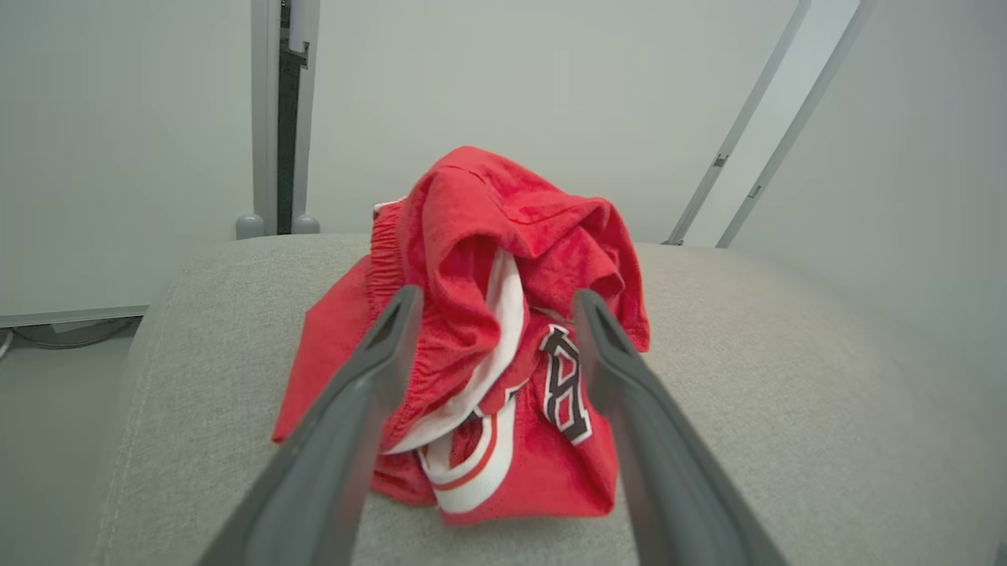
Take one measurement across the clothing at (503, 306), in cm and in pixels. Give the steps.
True span ≈ 17.4 cm
Edges: (420, 504), (554, 187)
Span in the image = √((554 − 420)² + (504 − 187)²) = 344 px
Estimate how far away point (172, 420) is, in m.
0.205
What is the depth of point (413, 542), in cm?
17.3
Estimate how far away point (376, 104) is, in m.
0.591
